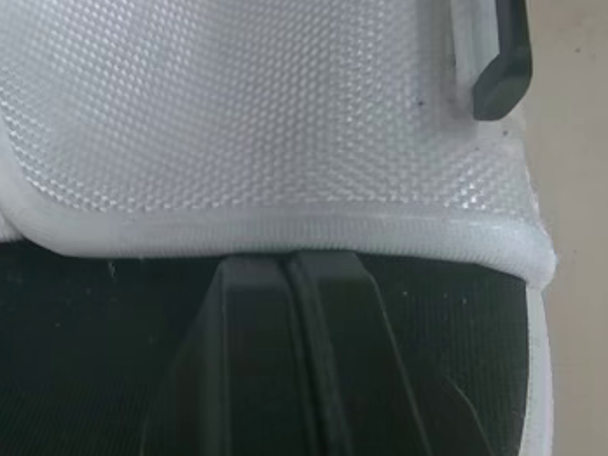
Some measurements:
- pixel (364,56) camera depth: 10.3 cm
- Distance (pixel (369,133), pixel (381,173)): 0.6 cm
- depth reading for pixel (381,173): 9.6 cm
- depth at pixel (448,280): 9.8 cm
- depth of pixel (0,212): 11.1 cm
